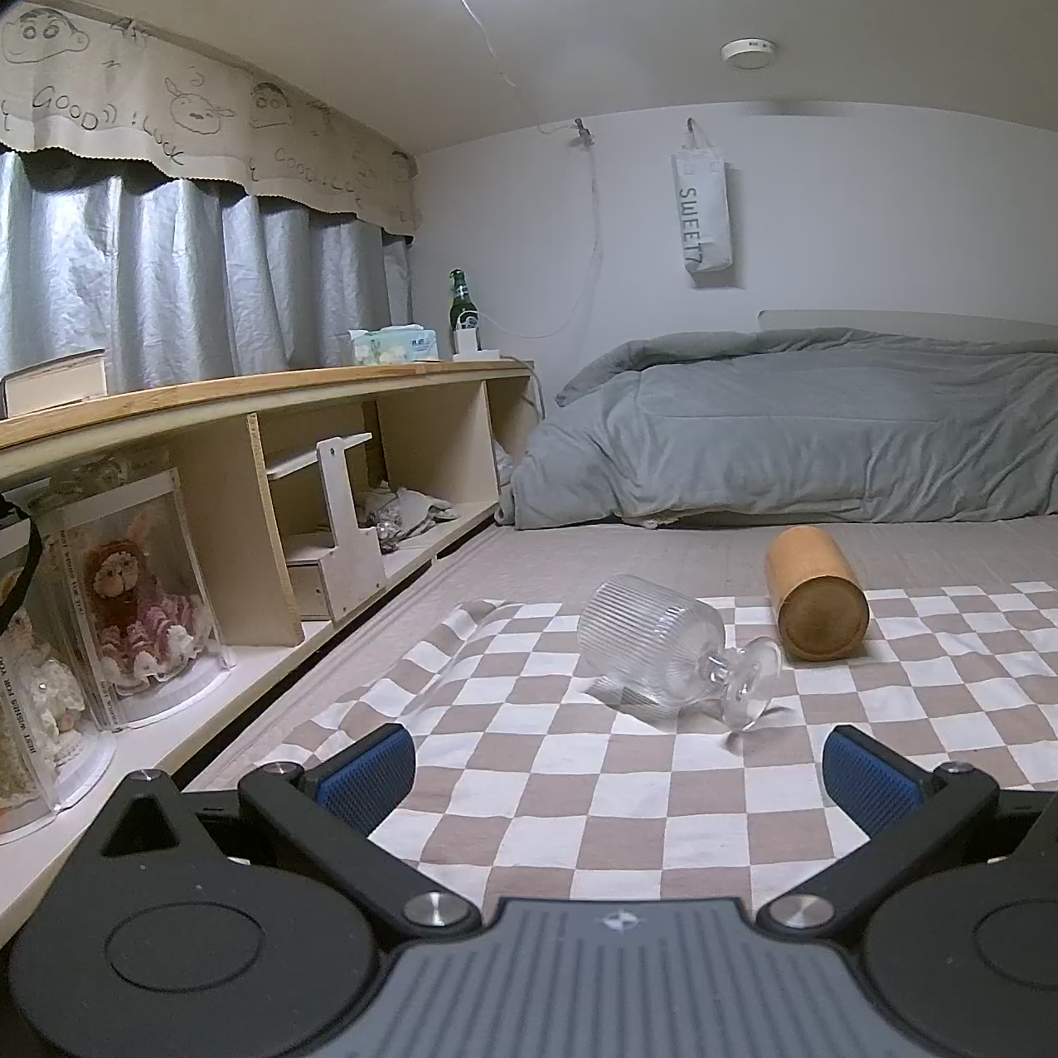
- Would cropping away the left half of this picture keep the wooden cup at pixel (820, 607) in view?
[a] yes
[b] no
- [a] yes
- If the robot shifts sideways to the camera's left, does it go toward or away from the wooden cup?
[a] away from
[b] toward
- [a] away from
